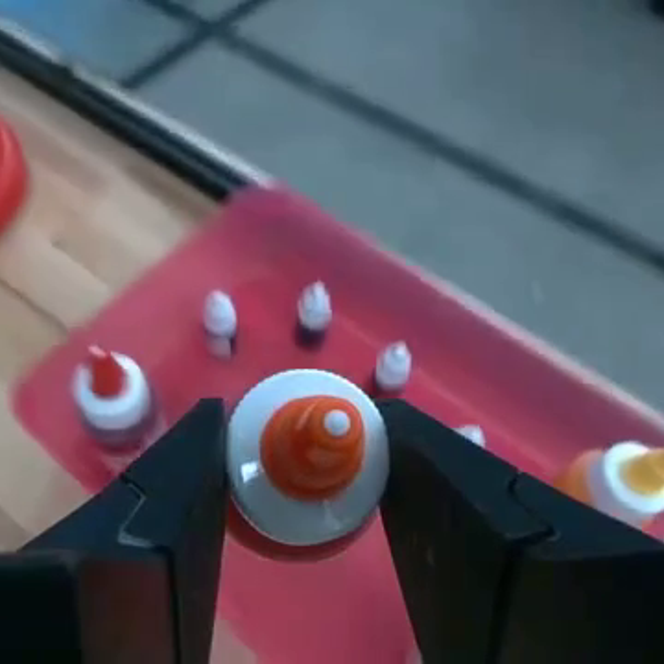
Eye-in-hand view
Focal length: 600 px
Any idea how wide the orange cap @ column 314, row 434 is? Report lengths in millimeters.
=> 15
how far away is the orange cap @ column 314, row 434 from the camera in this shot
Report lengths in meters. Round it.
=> 0.08
